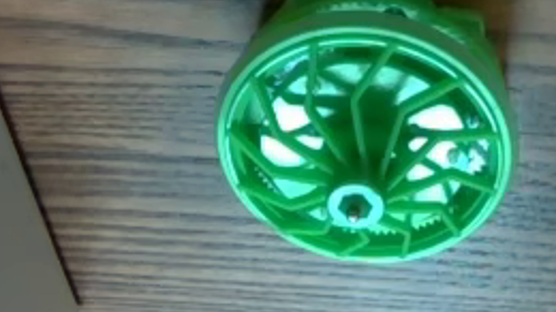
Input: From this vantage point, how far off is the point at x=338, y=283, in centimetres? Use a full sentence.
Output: The point at x=338, y=283 appears at a camera distance of 17 centimetres.
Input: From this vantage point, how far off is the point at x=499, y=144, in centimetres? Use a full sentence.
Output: The point at x=499, y=144 appears at a camera distance of 11 centimetres.
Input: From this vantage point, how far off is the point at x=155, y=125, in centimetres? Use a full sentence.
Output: The point at x=155, y=125 appears at a camera distance of 15 centimetres.
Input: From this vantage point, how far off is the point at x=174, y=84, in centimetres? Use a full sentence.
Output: The point at x=174, y=84 appears at a camera distance of 15 centimetres.
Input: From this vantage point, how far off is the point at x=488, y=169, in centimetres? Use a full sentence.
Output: The point at x=488, y=169 appears at a camera distance of 11 centimetres.
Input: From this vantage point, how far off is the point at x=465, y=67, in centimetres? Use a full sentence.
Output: The point at x=465, y=67 appears at a camera distance of 10 centimetres.
